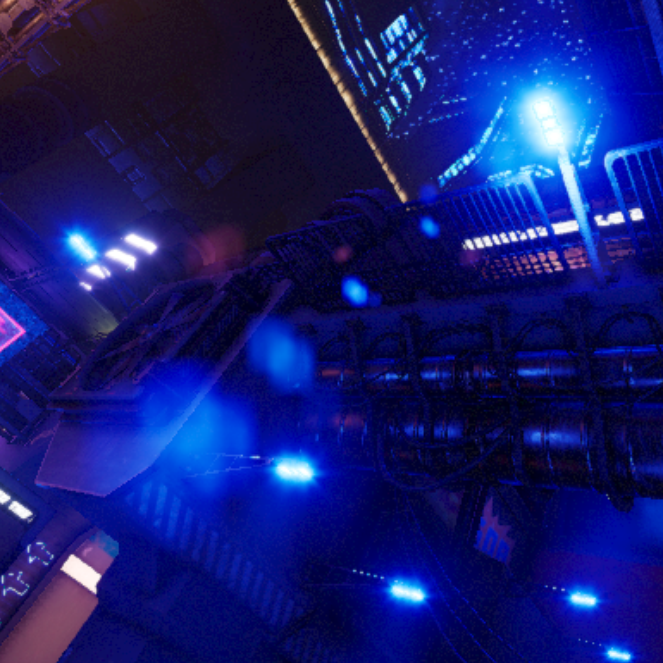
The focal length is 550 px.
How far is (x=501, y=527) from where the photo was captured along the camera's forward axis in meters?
26.6

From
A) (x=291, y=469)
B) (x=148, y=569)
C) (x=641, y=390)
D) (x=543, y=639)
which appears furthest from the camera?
(x=543, y=639)

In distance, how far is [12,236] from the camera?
2575cm

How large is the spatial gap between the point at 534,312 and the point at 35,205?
8645 centimetres

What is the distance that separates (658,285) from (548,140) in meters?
2.86

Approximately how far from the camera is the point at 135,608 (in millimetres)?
13246

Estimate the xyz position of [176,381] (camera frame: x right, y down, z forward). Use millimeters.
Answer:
(-3242, 968, 12675)

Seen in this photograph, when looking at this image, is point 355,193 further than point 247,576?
Yes

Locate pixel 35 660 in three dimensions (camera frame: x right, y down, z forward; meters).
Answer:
(-13.50, 15.00, 30.22)

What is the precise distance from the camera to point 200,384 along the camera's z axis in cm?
1286

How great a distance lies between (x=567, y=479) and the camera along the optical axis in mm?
9886

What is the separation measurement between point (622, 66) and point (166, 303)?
13292 millimetres

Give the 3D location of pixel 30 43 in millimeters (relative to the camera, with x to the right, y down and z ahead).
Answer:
(-15479, -15078, 28886)

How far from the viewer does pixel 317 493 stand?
48.2ft

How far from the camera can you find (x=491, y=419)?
1084 centimetres

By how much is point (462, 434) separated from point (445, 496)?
13.1 metres

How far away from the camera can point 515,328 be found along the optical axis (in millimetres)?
10292

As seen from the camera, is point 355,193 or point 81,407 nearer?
point 81,407

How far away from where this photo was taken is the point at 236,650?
13.7 metres

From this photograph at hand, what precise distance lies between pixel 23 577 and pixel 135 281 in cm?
1540

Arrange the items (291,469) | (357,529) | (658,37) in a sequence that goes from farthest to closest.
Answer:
(357,529), (291,469), (658,37)

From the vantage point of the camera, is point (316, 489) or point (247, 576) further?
point (316, 489)

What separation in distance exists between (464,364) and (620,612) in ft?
64.9
